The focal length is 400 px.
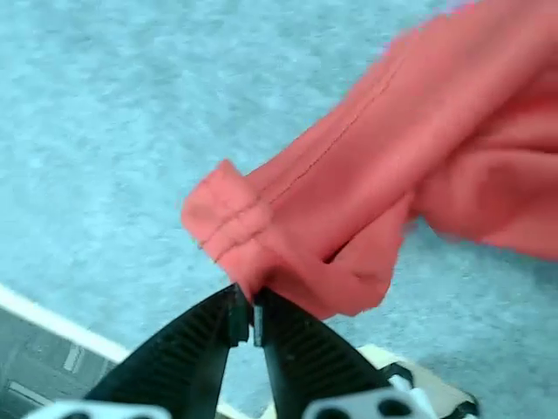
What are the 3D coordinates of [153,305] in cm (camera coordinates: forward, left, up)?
(29.5, 8.6, -7.4)

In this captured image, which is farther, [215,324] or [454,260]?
[454,260]

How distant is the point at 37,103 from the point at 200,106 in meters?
0.111

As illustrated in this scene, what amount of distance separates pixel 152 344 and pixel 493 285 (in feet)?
0.813

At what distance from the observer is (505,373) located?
284mm

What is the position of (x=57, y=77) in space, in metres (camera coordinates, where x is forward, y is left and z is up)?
(0.258, 0.138, 0.084)

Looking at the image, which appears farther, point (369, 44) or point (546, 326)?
point (546, 326)

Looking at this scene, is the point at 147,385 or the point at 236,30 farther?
the point at 236,30

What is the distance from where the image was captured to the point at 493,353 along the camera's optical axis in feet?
0.921

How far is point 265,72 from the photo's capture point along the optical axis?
243 mm

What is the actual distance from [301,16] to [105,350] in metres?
0.277

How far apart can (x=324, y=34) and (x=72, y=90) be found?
0.539 feet

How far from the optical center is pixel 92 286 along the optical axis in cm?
29.7

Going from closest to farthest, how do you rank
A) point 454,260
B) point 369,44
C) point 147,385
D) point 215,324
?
point 147,385 < point 215,324 < point 369,44 < point 454,260

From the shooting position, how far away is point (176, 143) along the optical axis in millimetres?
261

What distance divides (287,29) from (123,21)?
101mm

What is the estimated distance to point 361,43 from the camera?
0.233 m

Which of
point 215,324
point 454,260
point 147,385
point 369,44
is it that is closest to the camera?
point 147,385

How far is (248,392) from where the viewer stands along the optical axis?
0.304 metres

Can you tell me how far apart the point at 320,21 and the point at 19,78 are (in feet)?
0.649

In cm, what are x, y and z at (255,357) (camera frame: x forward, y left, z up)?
(29.5, 1.1, -11.2)

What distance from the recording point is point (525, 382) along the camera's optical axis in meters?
0.283

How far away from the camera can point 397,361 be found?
0.292m
